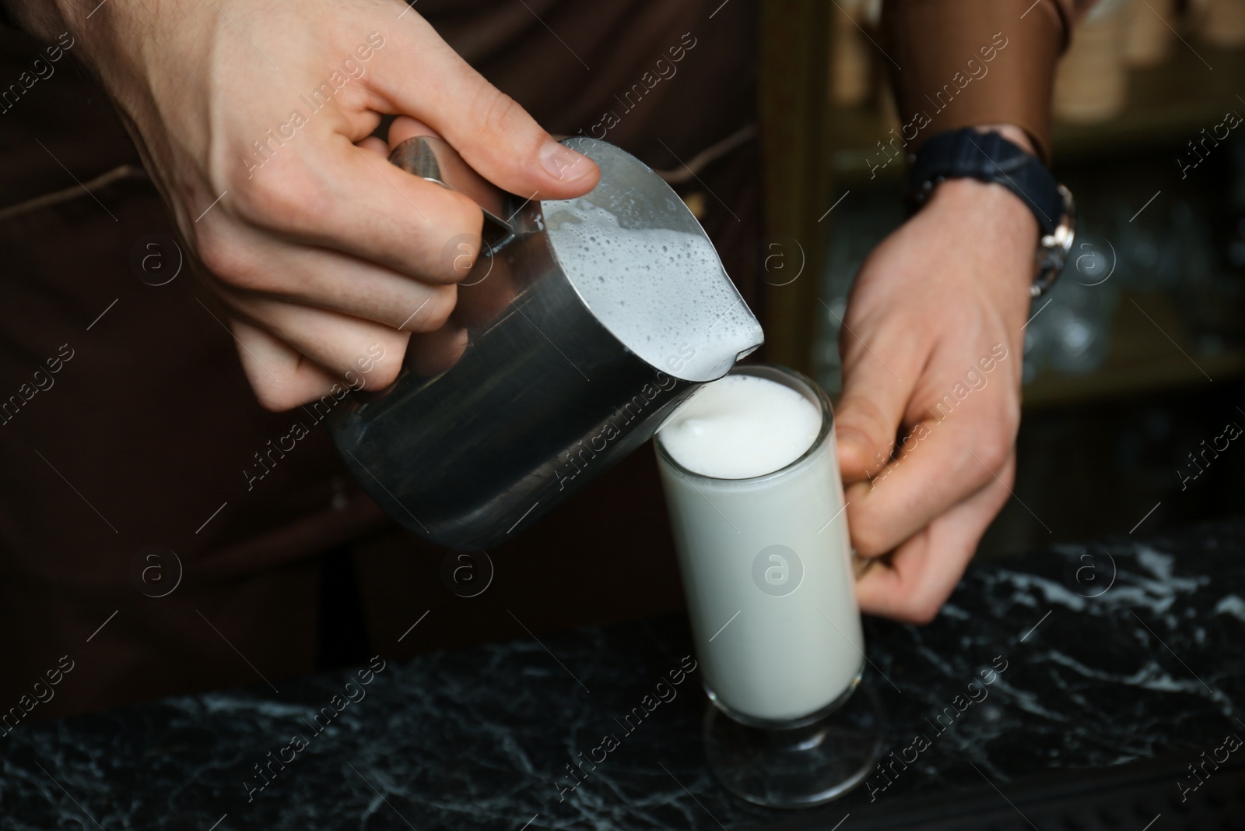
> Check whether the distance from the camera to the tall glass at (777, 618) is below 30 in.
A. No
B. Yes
B.
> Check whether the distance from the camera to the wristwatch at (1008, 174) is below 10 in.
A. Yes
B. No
B.
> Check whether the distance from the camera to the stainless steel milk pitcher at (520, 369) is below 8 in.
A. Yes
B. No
B.
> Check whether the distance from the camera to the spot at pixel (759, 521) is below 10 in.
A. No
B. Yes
A.
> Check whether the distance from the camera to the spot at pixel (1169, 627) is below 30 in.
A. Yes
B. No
A.
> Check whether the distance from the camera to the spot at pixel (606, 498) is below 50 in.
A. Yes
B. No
A.
